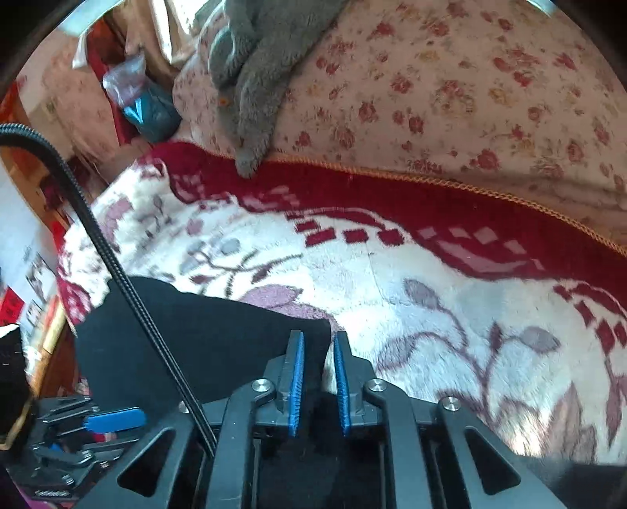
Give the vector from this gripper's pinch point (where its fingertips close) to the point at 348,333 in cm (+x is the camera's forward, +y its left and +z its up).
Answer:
(1.8, -2.0, 0.2)

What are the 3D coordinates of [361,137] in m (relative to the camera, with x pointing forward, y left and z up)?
(0.273, -0.060, 0.183)

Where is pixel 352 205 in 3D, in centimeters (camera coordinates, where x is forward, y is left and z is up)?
(25.5, -4.1, 8.0)

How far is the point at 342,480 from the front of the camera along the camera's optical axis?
0.069m

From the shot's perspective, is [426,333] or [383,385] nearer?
[383,385]

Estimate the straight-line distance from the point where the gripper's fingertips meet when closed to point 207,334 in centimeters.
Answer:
7.5

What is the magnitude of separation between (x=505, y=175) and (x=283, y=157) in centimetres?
33.1

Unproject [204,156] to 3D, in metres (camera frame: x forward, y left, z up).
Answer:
(0.460, 0.253, 0.279)

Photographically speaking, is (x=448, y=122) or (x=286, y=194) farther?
(x=286, y=194)

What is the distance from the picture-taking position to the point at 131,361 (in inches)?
6.04

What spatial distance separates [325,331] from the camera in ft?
0.429

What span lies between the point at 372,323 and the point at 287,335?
5.4cm

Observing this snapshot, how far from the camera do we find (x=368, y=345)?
0.138 m

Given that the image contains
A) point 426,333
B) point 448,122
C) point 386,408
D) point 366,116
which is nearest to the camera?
point 386,408

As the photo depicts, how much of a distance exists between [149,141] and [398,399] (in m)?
1.259

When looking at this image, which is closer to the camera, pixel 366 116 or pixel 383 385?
pixel 383 385

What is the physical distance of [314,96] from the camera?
0.284 metres

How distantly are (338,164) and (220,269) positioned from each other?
21.6 centimetres

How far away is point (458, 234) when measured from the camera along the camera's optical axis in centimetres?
18.4

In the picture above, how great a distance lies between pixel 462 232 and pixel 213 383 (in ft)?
0.736

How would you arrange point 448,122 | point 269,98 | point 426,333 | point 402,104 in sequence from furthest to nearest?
point 269,98 → point 402,104 → point 448,122 → point 426,333

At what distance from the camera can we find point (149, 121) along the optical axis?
2.082 feet

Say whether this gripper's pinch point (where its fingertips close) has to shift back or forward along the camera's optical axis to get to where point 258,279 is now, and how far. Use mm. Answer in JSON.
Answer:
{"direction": "forward", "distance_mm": 73}

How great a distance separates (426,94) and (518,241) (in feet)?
0.630

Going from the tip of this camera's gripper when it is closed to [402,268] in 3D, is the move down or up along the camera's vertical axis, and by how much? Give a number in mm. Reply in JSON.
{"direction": "up", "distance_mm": 44}

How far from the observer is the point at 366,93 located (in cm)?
24.0

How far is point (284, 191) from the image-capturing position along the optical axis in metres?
0.320
